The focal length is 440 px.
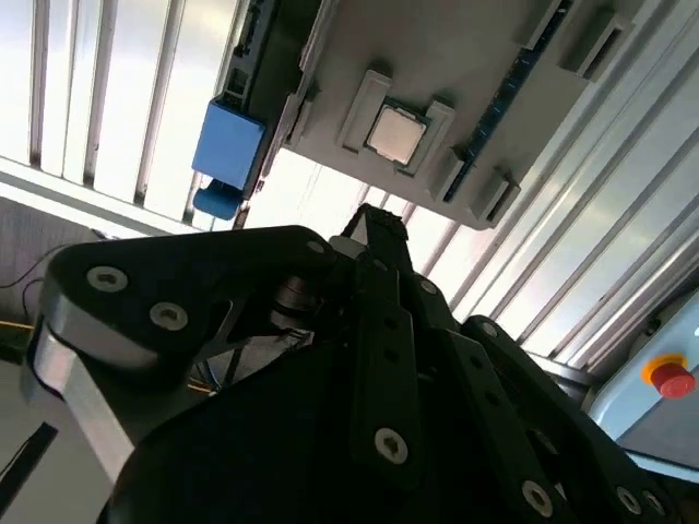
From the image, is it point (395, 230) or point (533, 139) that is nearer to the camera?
point (395, 230)

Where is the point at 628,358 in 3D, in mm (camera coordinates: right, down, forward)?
(271, 95, 413)

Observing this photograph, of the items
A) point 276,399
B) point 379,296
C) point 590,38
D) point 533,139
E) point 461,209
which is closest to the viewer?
point 276,399

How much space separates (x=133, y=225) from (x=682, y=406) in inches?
20.57

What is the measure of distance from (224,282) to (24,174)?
1.121 feet

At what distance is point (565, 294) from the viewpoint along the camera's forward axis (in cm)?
38.3

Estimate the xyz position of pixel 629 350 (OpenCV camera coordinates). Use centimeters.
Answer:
(26.8, 8.7, 40.8)

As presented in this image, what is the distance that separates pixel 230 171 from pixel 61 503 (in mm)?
1341

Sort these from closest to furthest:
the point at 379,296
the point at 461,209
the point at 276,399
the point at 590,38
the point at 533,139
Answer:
the point at 276,399 < the point at 379,296 < the point at 590,38 < the point at 533,139 < the point at 461,209

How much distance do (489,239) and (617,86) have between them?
0.14 metres

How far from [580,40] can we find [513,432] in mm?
272

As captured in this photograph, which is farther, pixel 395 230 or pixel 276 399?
pixel 395 230

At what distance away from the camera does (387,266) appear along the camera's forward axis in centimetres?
12.4

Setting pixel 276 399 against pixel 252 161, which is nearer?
pixel 276 399

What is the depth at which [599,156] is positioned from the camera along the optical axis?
316 millimetres

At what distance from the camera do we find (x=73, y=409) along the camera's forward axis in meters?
0.07

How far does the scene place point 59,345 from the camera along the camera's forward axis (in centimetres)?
7.0

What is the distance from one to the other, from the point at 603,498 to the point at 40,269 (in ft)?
5.56

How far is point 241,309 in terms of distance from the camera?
0.10 metres

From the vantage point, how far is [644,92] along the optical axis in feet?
0.96

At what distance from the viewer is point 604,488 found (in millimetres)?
79

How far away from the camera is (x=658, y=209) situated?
337 millimetres

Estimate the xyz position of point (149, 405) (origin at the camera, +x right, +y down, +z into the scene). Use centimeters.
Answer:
(-3.1, 2.3, 6.8)
